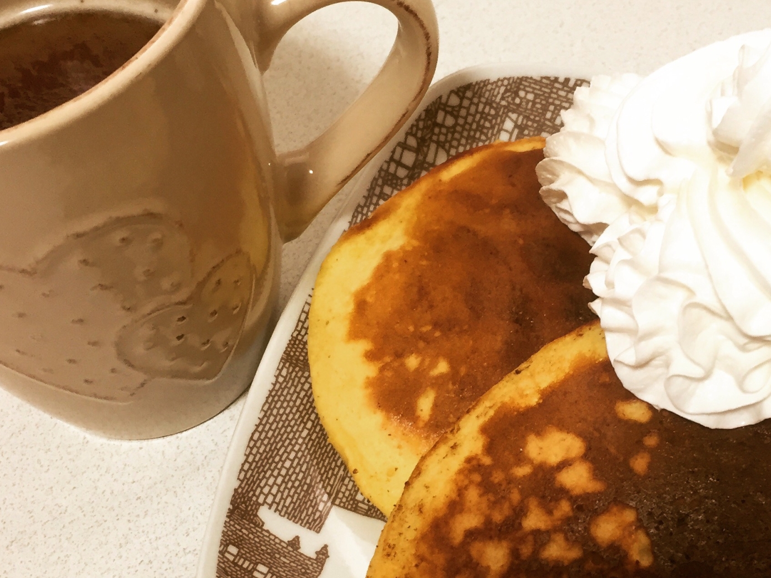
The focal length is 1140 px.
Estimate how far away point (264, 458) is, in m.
0.248
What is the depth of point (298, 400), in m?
0.256
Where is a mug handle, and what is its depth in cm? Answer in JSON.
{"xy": [380, 98], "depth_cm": 24.1}
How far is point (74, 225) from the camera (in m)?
0.196
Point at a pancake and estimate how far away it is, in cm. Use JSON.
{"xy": [439, 308], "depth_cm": 24.7}
